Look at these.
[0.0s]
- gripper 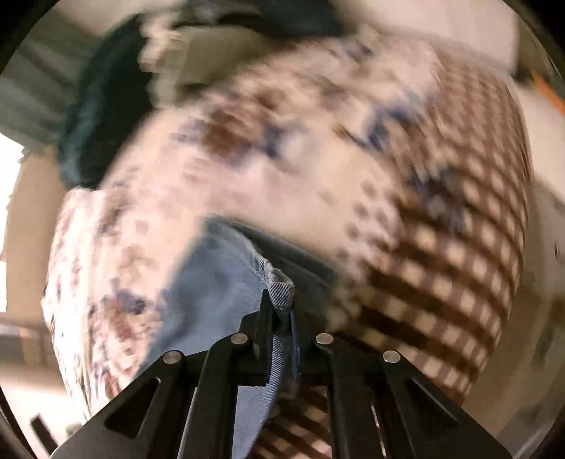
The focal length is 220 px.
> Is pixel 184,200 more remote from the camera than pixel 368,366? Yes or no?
Yes.
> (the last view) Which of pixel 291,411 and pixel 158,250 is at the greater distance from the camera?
Pixel 158,250.
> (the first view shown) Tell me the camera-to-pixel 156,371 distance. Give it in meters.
0.055 m.
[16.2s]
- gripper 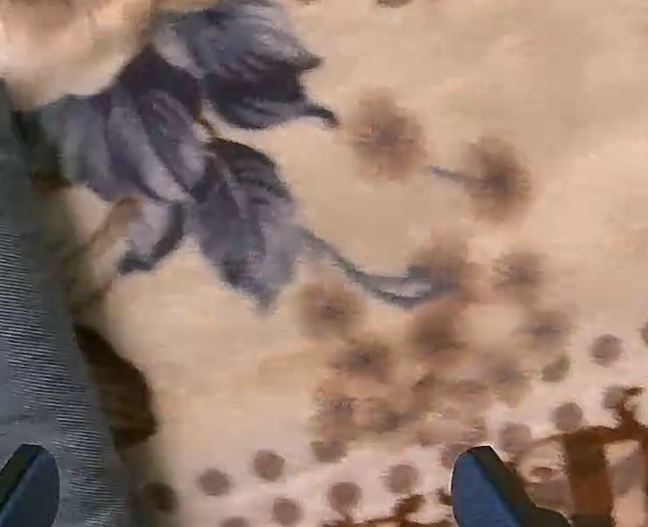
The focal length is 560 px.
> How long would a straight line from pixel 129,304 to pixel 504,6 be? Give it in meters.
0.163 m.
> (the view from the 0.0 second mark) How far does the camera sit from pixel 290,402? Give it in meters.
0.152 m.
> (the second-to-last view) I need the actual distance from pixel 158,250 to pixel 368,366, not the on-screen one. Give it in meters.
0.298 m.
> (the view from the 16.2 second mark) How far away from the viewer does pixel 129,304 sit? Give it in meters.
0.179 m.
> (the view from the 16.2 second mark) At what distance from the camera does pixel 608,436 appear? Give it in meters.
0.165 m.
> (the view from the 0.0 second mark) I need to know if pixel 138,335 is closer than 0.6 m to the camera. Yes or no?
Yes.
